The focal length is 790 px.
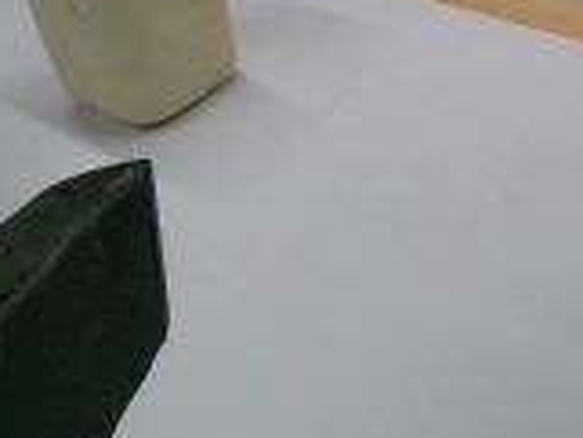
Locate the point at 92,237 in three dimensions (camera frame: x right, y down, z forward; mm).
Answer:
(-18, 2, 79)

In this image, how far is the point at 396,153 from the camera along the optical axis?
0.389 meters

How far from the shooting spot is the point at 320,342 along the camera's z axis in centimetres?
30.7

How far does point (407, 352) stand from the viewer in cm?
29.7

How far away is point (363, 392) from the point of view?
0.941 ft

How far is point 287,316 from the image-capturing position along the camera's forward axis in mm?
321

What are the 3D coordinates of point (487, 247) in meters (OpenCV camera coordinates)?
(0.084, 0.013, 0.329)

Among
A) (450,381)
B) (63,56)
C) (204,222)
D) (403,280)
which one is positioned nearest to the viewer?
(450,381)

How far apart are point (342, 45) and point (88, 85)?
0.147 meters

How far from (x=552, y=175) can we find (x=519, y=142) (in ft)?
0.099

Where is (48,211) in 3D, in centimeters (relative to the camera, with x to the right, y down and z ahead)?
(-2.3, -0.1, 8.2)

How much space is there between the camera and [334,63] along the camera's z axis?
46.5cm

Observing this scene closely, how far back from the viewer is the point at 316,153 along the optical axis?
40.0 cm

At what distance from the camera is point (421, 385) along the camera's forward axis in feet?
0.933

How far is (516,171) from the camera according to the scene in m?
0.362

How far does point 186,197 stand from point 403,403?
160 millimetres

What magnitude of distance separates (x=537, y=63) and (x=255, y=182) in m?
0.178

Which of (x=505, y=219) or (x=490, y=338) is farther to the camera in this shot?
(x=505, y=219)

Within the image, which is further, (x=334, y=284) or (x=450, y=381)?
(x=334, y=284)

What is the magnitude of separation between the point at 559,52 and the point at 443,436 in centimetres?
26.2

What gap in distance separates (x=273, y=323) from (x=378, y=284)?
4.5 cm

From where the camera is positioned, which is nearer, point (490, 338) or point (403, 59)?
point (490, 338)

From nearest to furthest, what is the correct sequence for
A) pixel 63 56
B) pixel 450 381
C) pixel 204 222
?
pixel 450 381, pixel 204 222, pixel 63 56
